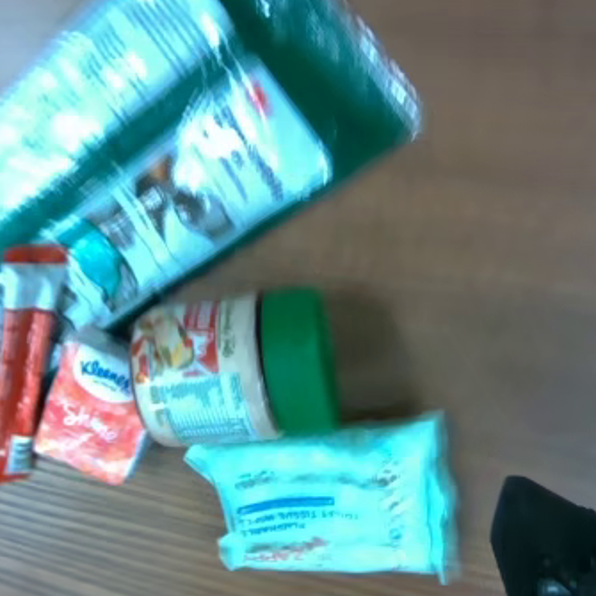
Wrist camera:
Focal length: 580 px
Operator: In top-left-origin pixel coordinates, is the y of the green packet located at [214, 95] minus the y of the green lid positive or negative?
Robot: Negative
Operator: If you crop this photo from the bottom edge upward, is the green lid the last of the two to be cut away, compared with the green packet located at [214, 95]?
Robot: No
